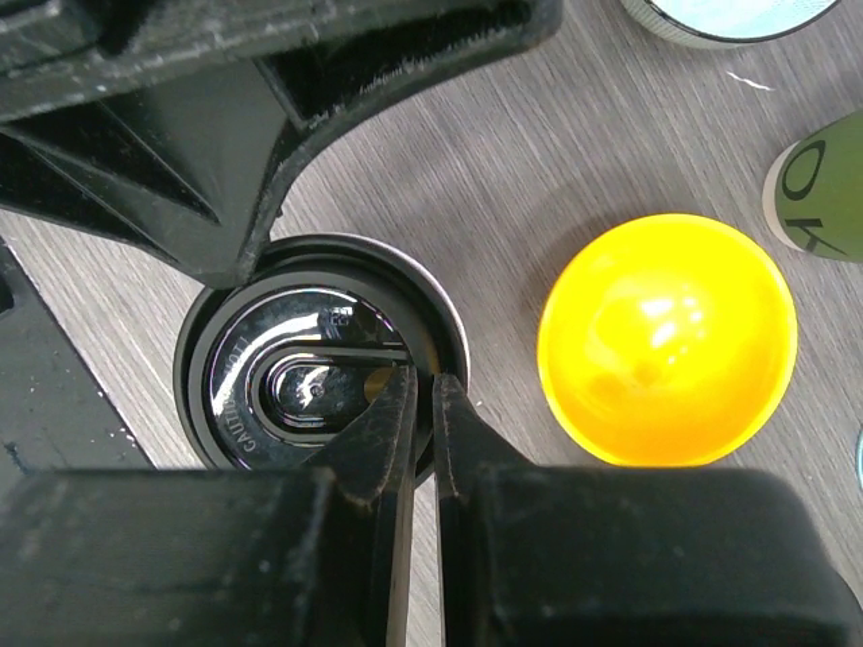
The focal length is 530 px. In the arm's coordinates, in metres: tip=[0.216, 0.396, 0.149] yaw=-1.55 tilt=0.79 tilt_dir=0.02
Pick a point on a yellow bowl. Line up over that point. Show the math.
Yellow bowl: at (666, 349)
Where the gripper would land: (423, 386)
Offset right in the picture ≈ 0.118 m
Offset up in the picture ≈ -0.003 m
Picture right, in the arm's axes = (cos(yaw), sin(yaw)) = (cos(-1.55), sin(-1.55)) = (0.021, -1.000)
Picture up, in the arm's axes = (-sin(yaw), cos(yaw)) = (1.000, 0.021)
Move = offset right × picture right + offset up × picture up = 0.118 × (0.021, -1.000) + (-0.003) × (1.000, 0.021) = (-0.001, -0.118) m
New position = tip + move = (0.216, 0.396) + (-0.001, -0.118) = (0.215, 0.278) m
Length of the move = √((-0.001)² + (-0.118)²) = 0.118 m
Lined up before the move (within 0.02 m)? 0.118 ≥ 0.02, so no
